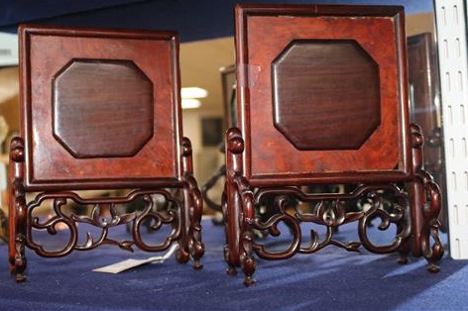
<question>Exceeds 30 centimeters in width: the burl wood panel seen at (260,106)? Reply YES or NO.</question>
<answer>NO</answer>
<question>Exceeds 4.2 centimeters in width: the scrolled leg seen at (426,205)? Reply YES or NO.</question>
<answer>NO</answer>
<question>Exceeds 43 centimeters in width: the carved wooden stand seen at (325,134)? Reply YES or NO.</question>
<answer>NO</answer>
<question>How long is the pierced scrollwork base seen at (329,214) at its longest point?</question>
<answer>About 20.2 centimeters</answer>
